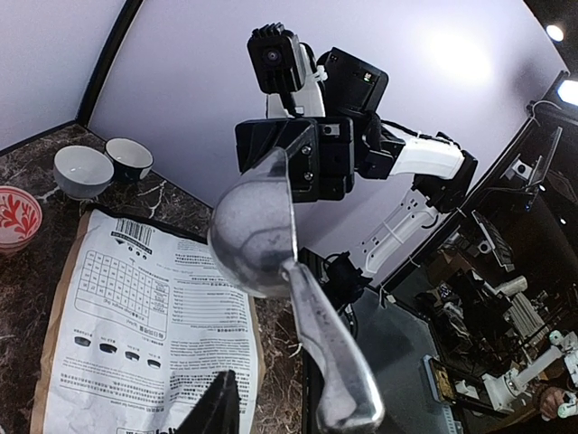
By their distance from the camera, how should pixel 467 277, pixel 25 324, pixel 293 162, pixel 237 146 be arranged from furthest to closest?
pixel 467 277, pixel 25 324, pixel 237 146, pixel 293 162

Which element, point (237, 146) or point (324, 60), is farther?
point (324, 60)

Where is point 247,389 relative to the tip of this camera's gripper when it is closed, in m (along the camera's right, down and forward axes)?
(-0.040, 0.134, 0.212)

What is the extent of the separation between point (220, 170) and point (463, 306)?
352.7cm

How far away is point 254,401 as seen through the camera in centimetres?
30.2

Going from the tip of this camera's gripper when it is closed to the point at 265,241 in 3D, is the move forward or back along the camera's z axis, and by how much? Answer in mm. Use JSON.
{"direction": "forward", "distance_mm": 21}

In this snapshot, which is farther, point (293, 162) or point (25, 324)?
point (25, 324)

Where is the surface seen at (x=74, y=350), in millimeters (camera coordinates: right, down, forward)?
(-198, 126, 233)

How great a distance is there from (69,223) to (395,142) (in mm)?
513

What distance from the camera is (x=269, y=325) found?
0.557 m

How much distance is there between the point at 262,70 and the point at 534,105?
805 millimetres

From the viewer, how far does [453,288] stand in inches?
131.64

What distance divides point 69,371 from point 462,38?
932mm

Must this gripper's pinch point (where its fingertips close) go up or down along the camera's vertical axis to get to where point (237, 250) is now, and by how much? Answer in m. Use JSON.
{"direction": "up", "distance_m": 0.042}

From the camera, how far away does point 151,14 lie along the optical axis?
602 millimetres

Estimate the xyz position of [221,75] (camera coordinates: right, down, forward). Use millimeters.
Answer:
(-141, -335, 669)

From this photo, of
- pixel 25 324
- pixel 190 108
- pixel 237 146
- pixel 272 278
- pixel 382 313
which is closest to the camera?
pixel 272 278

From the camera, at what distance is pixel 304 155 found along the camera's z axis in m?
0.231

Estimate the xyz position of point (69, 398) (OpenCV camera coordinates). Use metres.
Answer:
(-0.199, 0.168, 0.209)

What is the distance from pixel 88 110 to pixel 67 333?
688 millimetres

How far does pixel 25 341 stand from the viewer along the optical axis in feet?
0.870

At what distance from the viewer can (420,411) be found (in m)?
0.581

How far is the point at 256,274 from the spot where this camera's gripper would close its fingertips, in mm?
42

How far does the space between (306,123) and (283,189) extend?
0.124 m

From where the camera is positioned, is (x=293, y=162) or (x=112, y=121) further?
(x=112, y=121)

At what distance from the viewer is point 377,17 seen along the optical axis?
0.581m

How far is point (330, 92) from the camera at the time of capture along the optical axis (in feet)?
0.958
